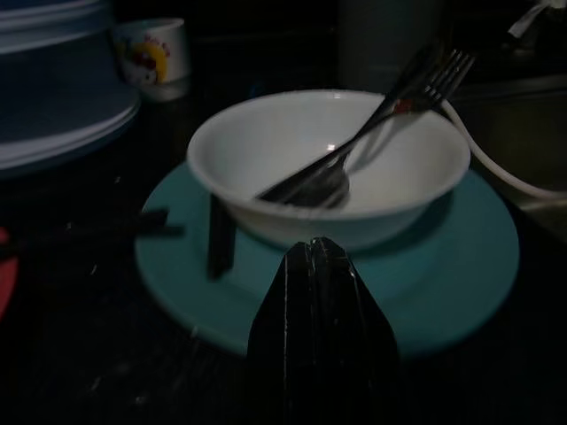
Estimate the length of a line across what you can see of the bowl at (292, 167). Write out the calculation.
Real size ≈ 14.0 cm
Edge pixels: (188, 162), (462, 176)
Size in the image = √((462 - 188)² + (176 - 162)²) = 274 px
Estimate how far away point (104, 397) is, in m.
0.14
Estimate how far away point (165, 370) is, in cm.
15.3
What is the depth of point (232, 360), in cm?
15.5
